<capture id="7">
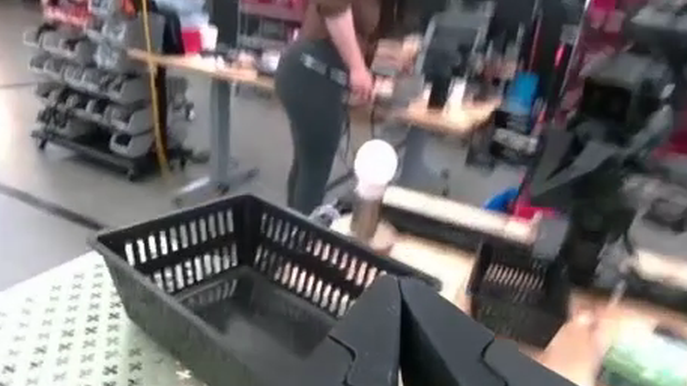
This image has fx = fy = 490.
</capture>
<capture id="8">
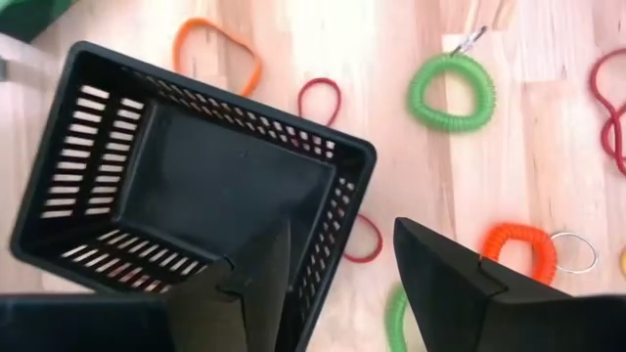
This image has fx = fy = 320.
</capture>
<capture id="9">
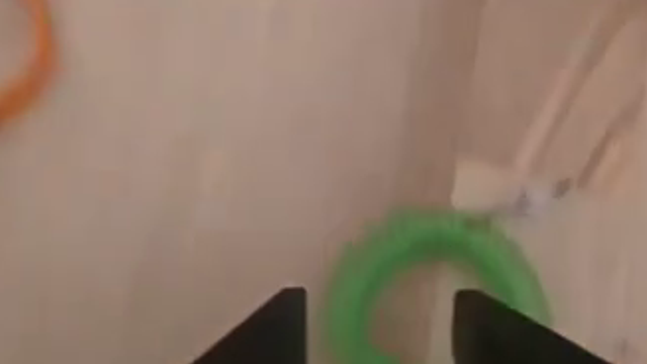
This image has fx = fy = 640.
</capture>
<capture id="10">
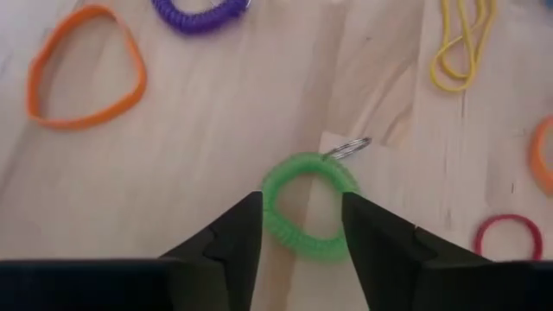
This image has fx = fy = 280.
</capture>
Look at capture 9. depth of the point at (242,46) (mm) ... 145
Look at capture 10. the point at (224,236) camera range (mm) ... 70
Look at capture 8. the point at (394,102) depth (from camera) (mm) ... 199
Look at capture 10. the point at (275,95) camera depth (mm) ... 146
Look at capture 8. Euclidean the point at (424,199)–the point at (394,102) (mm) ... 64
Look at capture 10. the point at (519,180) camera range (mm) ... 149
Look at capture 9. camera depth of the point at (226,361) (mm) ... 76
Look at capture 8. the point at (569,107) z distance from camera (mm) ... 194
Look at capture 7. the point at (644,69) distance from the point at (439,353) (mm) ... 412
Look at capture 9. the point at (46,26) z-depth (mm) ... 137
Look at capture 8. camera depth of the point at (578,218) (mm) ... 194
